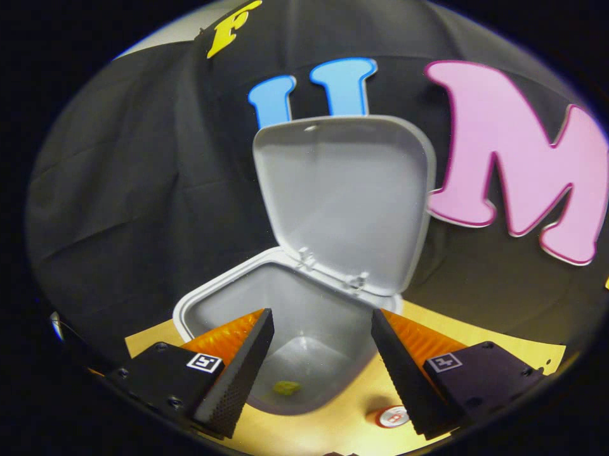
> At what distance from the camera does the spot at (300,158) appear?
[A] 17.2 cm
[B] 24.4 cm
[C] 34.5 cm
[A]
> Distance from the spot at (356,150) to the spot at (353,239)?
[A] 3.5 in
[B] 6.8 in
[A]
